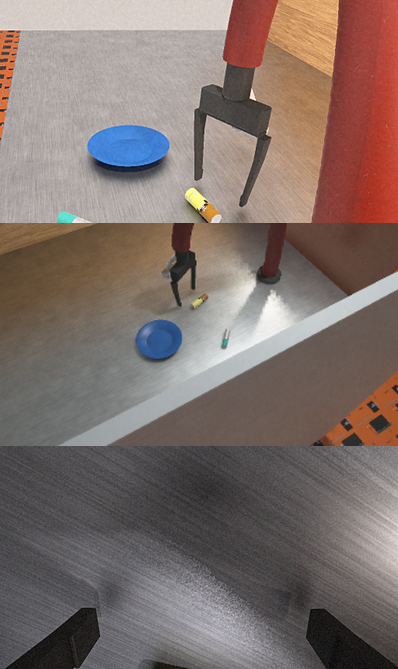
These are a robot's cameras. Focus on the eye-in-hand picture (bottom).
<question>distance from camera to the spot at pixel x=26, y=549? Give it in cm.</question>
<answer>9.7</answer>
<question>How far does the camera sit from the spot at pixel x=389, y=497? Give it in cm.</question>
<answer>8.7</answer>
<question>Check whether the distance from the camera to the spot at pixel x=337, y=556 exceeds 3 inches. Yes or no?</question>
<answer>Yes.</answer>
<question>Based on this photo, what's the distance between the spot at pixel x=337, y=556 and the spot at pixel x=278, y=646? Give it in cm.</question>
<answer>5.0</answer>
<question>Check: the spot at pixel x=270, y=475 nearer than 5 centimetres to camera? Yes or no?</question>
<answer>No.</answer>
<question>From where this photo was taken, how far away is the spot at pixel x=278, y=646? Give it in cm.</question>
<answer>11.2</answer>
